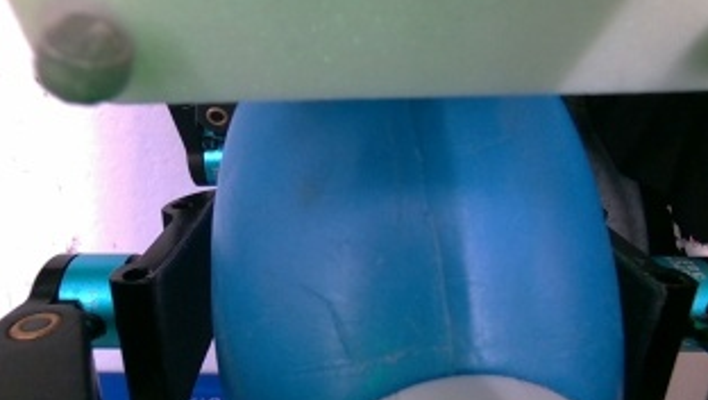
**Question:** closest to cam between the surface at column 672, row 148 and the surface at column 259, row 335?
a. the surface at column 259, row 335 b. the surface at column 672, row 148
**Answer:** a.

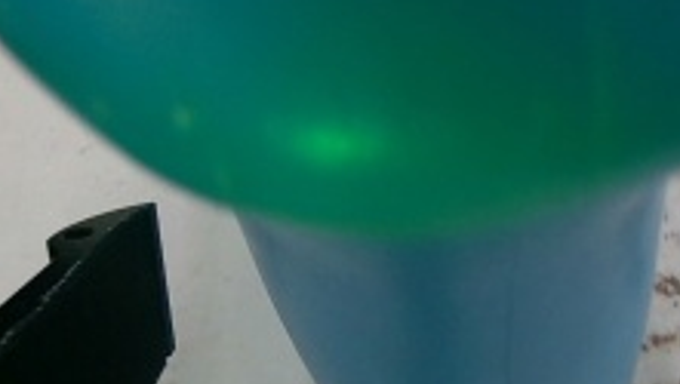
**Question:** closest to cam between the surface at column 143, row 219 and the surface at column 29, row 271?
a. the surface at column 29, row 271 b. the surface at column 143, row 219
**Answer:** b.

